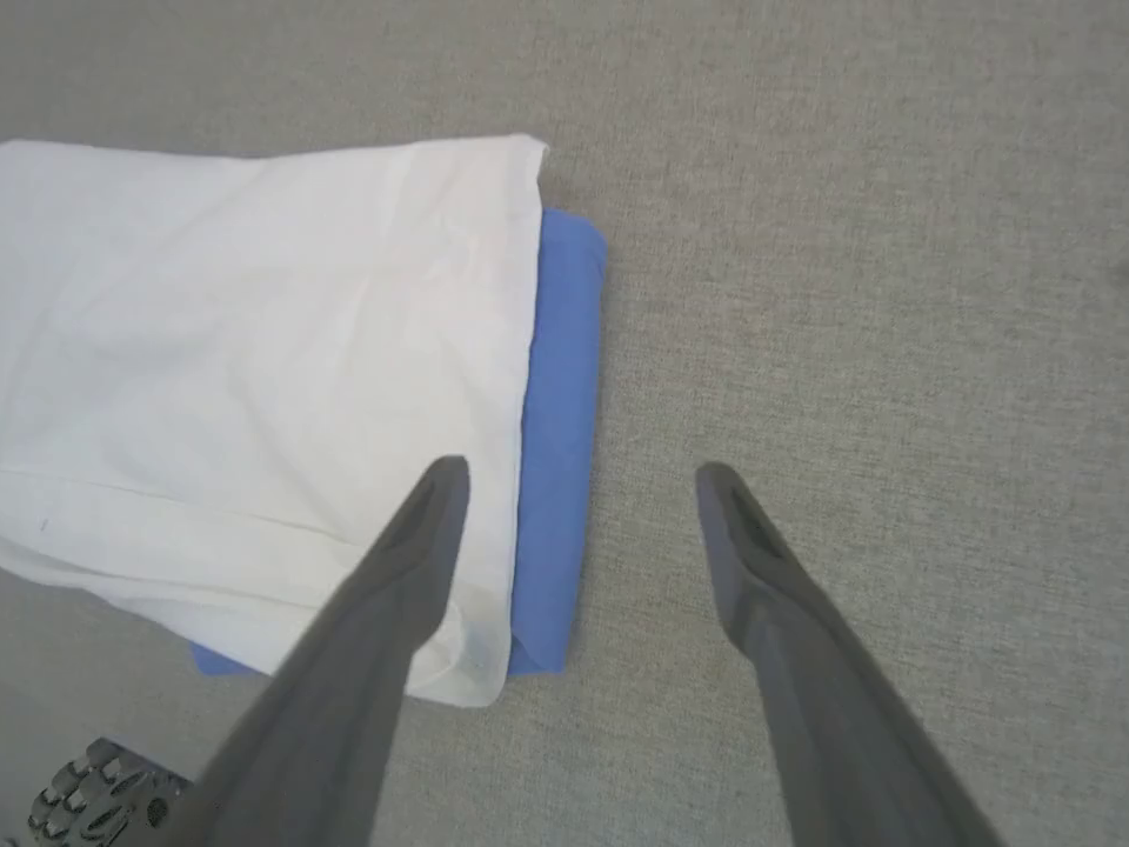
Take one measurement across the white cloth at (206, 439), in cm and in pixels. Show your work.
True span ≈ 18.9 cm
Edges: (192, 639), (227, 159)
Apparent span = √((227 - 192)² + (639 - 159)²) = 481 px
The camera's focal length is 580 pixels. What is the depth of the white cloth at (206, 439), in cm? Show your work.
Depth = focal length · true span / apparent span = 580 · 18.9 / 481 = 22.8 cm
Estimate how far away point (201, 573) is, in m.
0.207
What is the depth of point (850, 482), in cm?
16.7
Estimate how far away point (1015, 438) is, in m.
0.158
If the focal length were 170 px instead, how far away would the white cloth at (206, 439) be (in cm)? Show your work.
Depth = focal length · true span / apparent span = 170 · 18.9 / 481 = 6.7 cm
